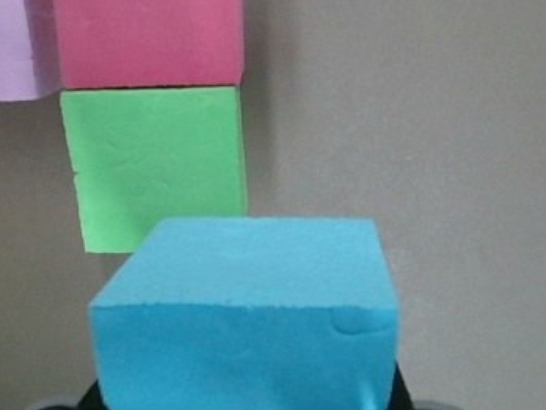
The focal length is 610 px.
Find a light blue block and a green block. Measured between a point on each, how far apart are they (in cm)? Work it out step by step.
Light blue block: at (245, 332), depth ≈ 11.6 cm
Green block: at (157, 151), depth ≈ 21.1 cm
Difference in the image plane ≈ 5.2 cm
Depth difference = 21.1 − 11.6 = 9.5 cm
Total distance = √(difference in the image plane² + depth difference²) = √(5.2² + 9.5²) = 10.8 cm
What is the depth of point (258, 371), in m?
0.118
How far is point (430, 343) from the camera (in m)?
0.304
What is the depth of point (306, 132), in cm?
27.3
